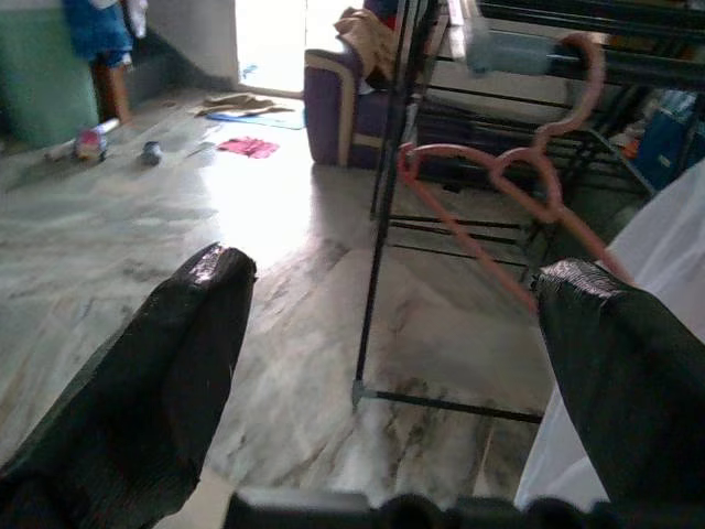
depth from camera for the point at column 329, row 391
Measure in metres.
It's 0.941 m away.
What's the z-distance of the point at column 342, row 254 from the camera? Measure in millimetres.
About 1342 mm from the camera.
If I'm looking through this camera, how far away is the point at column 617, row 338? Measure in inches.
2.9 in or so.
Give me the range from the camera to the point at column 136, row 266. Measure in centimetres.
Roughly 120.9 cm from the viewpoint.
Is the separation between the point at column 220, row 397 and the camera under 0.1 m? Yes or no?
yes
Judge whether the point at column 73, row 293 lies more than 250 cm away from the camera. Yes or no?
no
